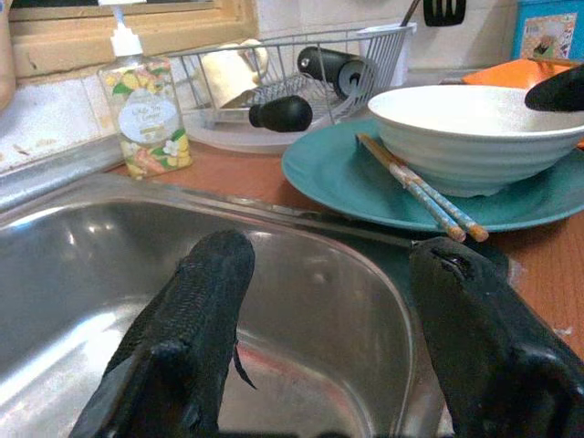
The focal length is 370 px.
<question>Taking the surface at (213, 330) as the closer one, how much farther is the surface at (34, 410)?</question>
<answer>26.6 centimeters.</answer>
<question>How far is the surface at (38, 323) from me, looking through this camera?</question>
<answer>36.4 centimeters.</answer>
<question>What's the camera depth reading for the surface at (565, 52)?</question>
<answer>54.3 centimeters.</answer>
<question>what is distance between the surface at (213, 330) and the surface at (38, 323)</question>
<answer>38.9 centimeters.</answer>
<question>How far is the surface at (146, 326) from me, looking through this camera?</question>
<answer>6.5 centimeters.</answer>
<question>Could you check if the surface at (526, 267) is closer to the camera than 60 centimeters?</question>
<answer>Yes.</answer>
